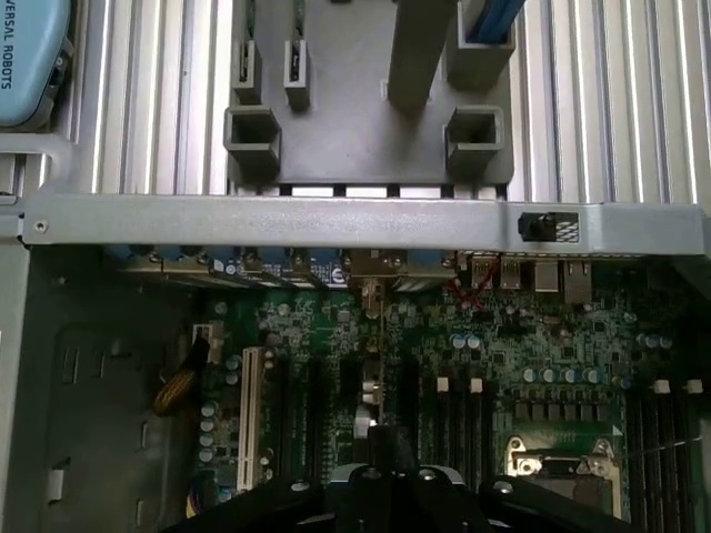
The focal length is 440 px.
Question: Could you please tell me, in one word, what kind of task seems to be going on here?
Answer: Disassembly

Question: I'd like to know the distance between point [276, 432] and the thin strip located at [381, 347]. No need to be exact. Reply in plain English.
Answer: It comes to 9 centimeters.

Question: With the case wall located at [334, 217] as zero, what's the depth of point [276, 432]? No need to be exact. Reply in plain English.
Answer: It's 14 centimeters deeper.

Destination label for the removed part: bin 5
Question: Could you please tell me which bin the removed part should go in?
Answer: Bin 5

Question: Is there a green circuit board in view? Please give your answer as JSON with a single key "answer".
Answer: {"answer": "yes"}

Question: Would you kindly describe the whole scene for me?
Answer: The view looks down into an open metal computer case with a green circuit board full of slots, capacitors and connectors. A dark gripper reaches in from the bottom edge. Beyond the case's metal edge is a ridged metallic surface with a grey fixture on it, and part of a light blue rounded cover shows in the top left corner.

